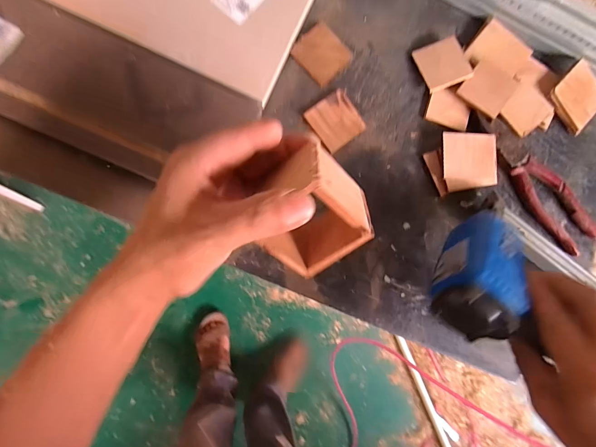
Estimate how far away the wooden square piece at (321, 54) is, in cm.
35.4
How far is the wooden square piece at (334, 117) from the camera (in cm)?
35.0
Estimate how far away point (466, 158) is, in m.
0.35
